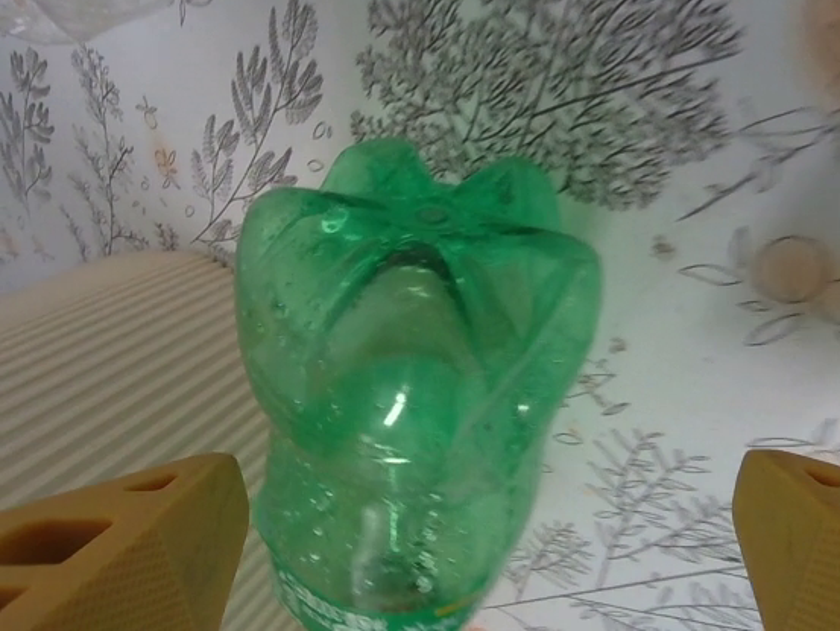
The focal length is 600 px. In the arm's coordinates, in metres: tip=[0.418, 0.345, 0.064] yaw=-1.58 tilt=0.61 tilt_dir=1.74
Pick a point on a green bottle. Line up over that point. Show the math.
Green bottle: pixel (416, 312)
Spot straight below the gripper: (612, 332)
Offset right in the image ≈ -0.012 m
Offset up in the image ≈ 0.029 m
Image right, in the arm's axes = (cos(yaw), sin(yaw)) = (cos(-1.58), sin(-1.58)) = (-0.009, -1.000)
Image up, in the arm's axes = (-sin(yaw), cos(yaw)) = (1.000, -0.009)
Move = offset right × image right + offset up × image up = -0.012 × (-0.009, -1.000) + 0.029 × (1.000, -0.009) = (0.029, 0.012) m
Target = tip + move = (0.418, 0.345) + (0.029, 0.012) = (0.447, 0.357) m
Length of the move = √(0.029² + 0.012²) = 0.031 m
Lined up to begin with (within 0.02 m)? 0.031 ≥ 0.02, so no
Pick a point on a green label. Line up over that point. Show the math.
Green label: pixel (319, 608)
Spot straight below the gripper: (612, 332)
Offset right in the image ≈ -0.030 m
Offset up in the image ≈ -0.040 m
Image right, in the arm's axes = (cos(yaw), sin(yaw)) = (cos(-1.58), sin(-1.58)) = (-0.009, -1.000)
Image up, in the arm's axes = (-sin(yaw), cos(yaw)) = (1.000, -0.009)
Move = offset right × image right + offset up × image up = -0.030 × (-0.009, -1.000) + (-0.040) × (1.000, -0.009) = (-0.040, 0.030) m
Target = tip + move = (0.418, 0.345) + (-0.040, 0.030) = (0.378, 0.375) m
Length of the move = √((-0.040)² + 0.030²) = 0.050 m
Lined up to begin with (within 0.02 m)? 0.050 ≥ 0.02, so no
